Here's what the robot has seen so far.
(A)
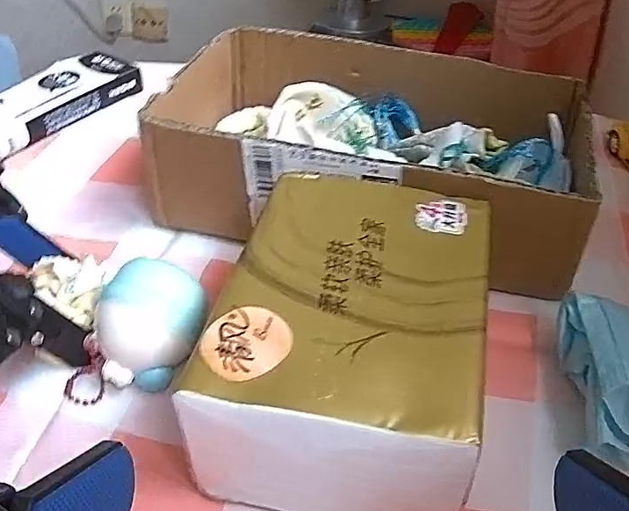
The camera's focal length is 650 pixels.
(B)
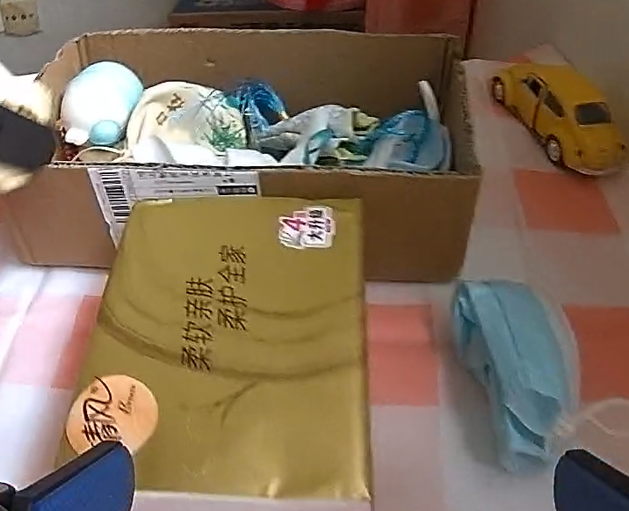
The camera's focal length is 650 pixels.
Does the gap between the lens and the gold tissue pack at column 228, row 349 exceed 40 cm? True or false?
False.
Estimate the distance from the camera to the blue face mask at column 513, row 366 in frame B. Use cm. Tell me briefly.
It's 22.2 cm away.
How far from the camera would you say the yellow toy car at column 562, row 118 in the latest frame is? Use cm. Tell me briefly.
Approximately 37.0 cm.
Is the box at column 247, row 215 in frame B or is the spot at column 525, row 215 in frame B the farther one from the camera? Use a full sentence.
The spot at column 525, row 215 in frame B is deeper.
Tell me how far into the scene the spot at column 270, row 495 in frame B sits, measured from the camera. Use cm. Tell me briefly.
I'd say 16.9 cm.
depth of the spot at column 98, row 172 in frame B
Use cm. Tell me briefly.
Roughly 27.1 cm from the viewpoint.
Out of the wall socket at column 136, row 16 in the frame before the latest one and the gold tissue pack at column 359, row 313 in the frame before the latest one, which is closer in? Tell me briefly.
Closer: the gold tissue pack
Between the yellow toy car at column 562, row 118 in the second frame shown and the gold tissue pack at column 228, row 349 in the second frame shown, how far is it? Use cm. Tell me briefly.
It comes to 26.7 cm.
